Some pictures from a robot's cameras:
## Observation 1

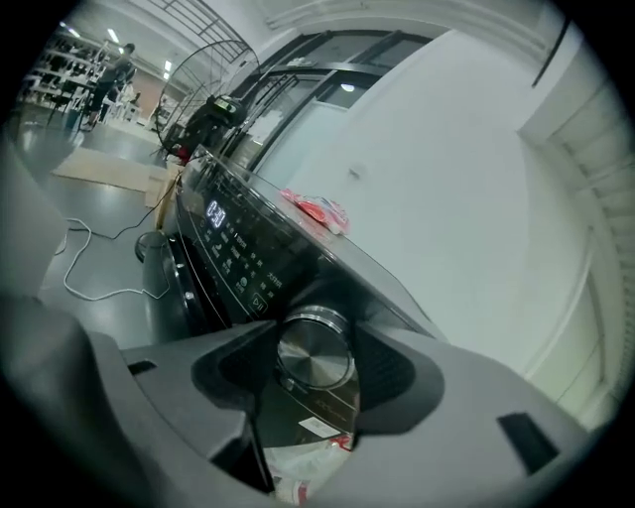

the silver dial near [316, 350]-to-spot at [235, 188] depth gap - 0.042 m
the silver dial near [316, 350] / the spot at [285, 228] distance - 0.090 m
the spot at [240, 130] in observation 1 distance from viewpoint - 1.697 m
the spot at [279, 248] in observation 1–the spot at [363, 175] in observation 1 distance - 0.907 m
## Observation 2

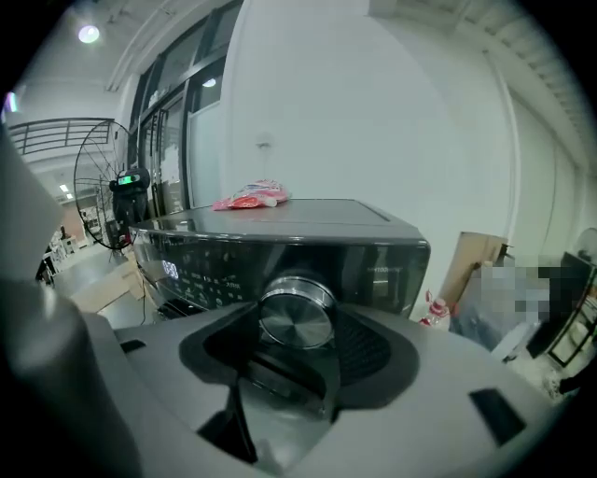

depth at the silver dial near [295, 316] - 0.089 m
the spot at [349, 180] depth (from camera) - 0.734 m
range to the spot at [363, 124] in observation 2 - 0.610 m
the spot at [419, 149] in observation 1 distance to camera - 0.695 m
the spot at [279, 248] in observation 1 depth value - 0.112 m
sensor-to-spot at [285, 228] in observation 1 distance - 0.113 m
